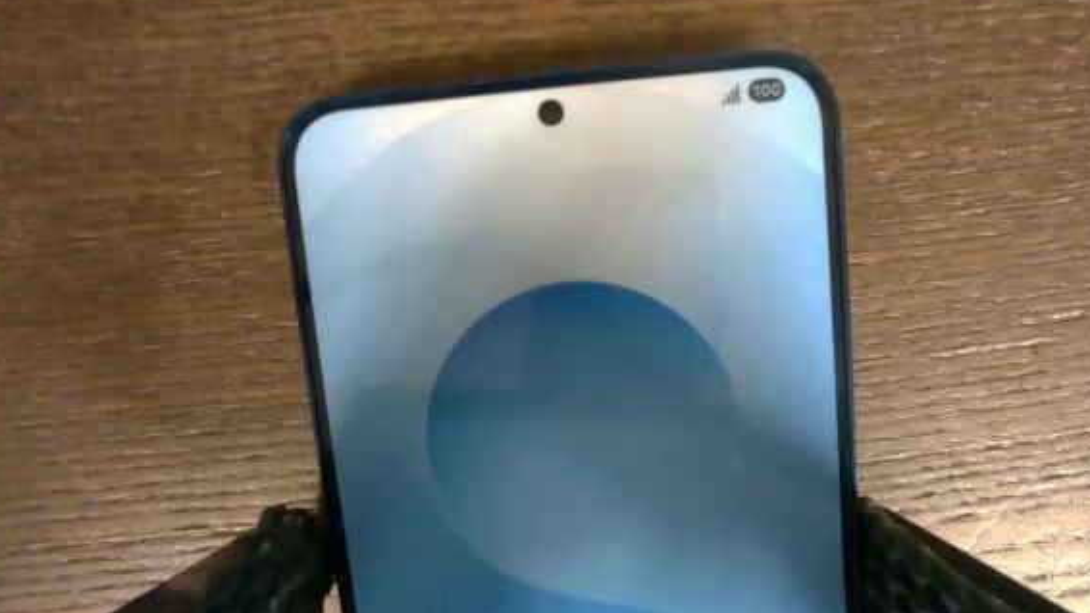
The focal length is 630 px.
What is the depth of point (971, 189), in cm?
9.4
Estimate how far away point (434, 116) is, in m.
0.08
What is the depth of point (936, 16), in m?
0.09
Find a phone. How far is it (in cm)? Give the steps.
Position in the image: (567, 230)
Opposite edges: (309, 379), (848, 356)
Apparent size = √((848 - 309)² + (379 - 356)²) = 539 px
Actual size ≈ 7.1 cm
Depth = focal length × actual size / apparent size = 630 × 7.1 / 539 = 8.3 cm
